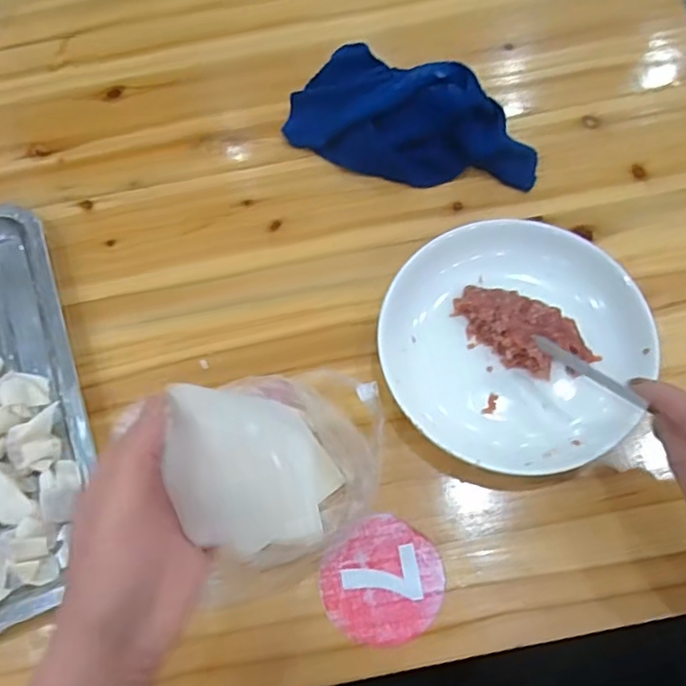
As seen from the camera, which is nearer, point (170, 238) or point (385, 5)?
point (170, 238)

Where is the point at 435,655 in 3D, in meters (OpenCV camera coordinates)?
(0.055, 0.186, 0.364)

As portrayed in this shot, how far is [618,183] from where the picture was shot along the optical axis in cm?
48.2

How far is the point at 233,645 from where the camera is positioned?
14.29 inches

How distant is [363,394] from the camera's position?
14.91 inches

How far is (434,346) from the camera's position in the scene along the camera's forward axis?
419 mm

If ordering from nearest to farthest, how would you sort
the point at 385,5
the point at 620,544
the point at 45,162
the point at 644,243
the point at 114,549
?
the point at 114,549 → the point at 620,544 → the point at 644,243 → the point at 45,162 → the point at 385,5

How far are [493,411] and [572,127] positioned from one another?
260 millimetres

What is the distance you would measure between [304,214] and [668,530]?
13.01 inches

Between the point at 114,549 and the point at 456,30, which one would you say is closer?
the point at 114,549

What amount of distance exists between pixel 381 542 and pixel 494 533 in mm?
77

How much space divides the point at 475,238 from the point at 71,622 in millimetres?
328

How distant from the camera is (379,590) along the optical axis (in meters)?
0.370

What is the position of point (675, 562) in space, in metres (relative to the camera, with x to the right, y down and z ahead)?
(0.194, 0.129, 0.358)

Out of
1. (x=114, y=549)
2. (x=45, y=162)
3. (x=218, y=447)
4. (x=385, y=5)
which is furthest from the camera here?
(x=385, y=5)

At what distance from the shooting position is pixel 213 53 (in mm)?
564

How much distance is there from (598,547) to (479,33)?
1.463ft

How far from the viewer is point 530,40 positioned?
0.534m

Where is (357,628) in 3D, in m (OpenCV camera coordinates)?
(0.009, 0.169, 0.363)

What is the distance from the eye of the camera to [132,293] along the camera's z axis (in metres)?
0.464

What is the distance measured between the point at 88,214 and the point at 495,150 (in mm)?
322

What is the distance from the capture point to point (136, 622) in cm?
25.9

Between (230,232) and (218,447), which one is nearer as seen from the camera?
(218,447)
